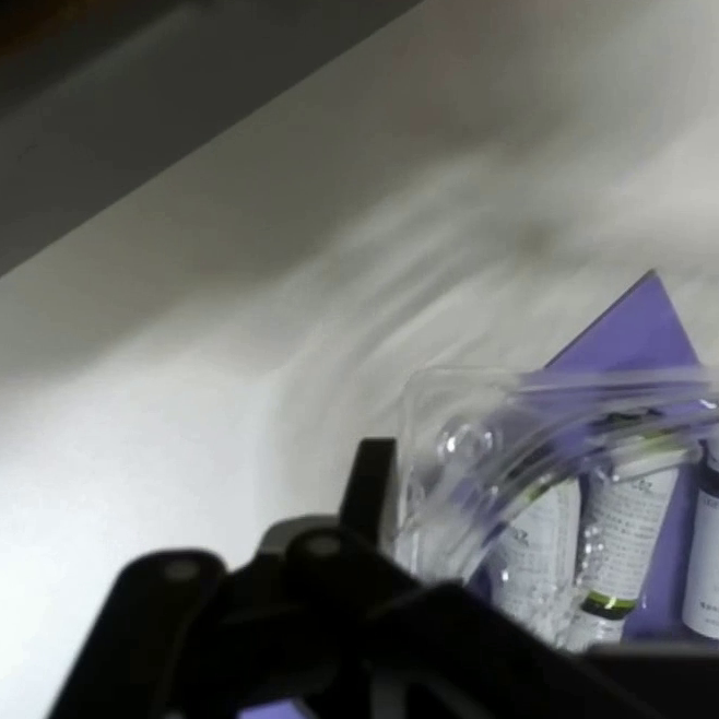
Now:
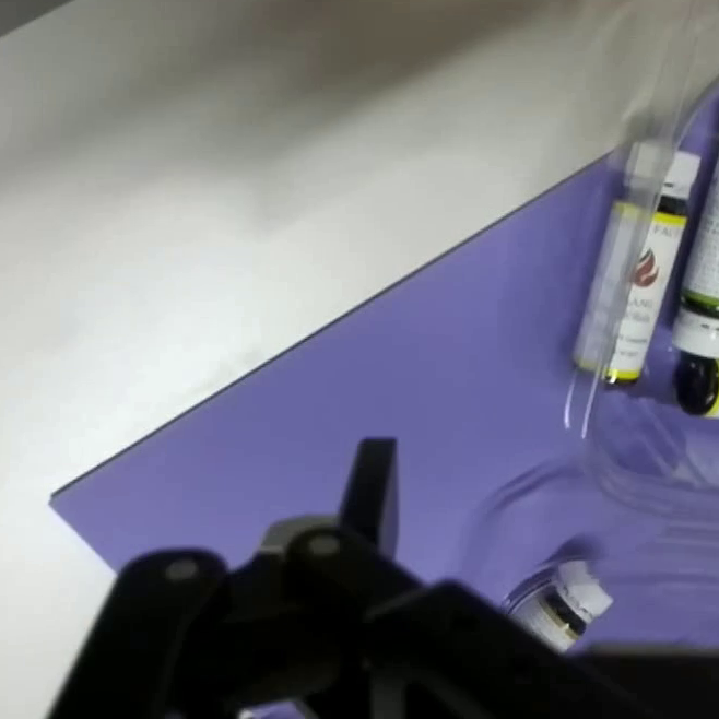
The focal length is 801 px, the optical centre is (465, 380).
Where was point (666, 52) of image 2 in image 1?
[414, 402]
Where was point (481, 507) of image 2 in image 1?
out of view
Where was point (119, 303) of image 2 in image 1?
out of view
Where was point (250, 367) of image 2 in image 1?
out of view
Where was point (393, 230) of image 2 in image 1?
hidden
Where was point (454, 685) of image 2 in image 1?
on the gripper
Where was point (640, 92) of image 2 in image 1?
[395, 450]
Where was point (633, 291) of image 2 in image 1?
hidden
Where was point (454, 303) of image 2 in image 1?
out of view
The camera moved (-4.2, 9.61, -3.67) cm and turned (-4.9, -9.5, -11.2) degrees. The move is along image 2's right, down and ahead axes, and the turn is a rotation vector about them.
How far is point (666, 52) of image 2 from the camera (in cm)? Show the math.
Same point in image 1: (414, 402)
Lens distortion: small
With the camera's turn undone = (414, 402) rotated by (4.9, 9.5, 11.2) degrees = (550, 336)
Disparity in y = 336 − 52 = 284 px
Pixels from centre = 336 − 380 = -44 px
Depth = (focal length × move down − pixels from centre × move ahead) / disparity = (801 × 9.61 − (-44) × (-3.67)) / 284 = (7697.61 − 161.48) / 284 = 7536.13 / 284 = 26.5 cm
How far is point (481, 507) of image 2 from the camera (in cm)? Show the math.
Same point in image 1: out of view, so can't triangulate
Depth by eye ≈ 30.6 cm
